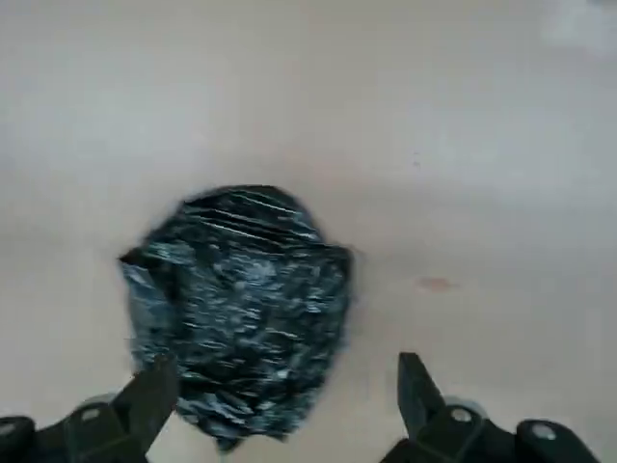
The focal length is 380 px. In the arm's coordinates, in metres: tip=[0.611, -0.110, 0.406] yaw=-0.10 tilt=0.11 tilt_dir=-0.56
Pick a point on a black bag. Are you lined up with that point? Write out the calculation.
Black bag: pixel (242, 299)
Where the gripper would land: (281, 227)
Offset right in the picture ≈ -0.061 m
Offset up in the picture ≈ -0.114 m
Picture right, in the arm's axes = (cos(yaw), sin(yaw)) = (cos(-0.10), sin(-0.10)) = (0.995, -0.100)
Picture up, in the arm's axes = (-sin(yaw), cos(yaw)) = (0.100, 0.995)
Move = offset right × picture right + offset up × picture up = -0.061 × (0.995, -0.100) + (-0.114) × (0.100, 0.995) = (-0.072, -0.107) m
Target = tip + move = (0.611, -0.110) + (-0.072, -0.107) = (0.539, -0.217) m
Distance to move = √((-0.072)² + (-0.107)²) = 0.129 m
Lined up (within 0.02 m)? 0.129 ≥ 0.02, so no
